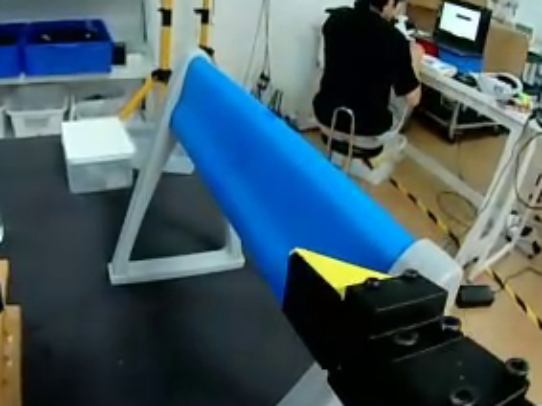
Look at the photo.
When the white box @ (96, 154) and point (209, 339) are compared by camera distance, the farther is the white box @ (96, 154).
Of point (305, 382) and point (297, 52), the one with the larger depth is point (297, 52).
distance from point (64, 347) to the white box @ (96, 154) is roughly 12 inches
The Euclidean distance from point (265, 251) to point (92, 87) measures 85 inches.
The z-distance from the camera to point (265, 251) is 8 inches.
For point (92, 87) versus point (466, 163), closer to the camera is point (92, 87).
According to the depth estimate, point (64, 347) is 14 inches from the camera.
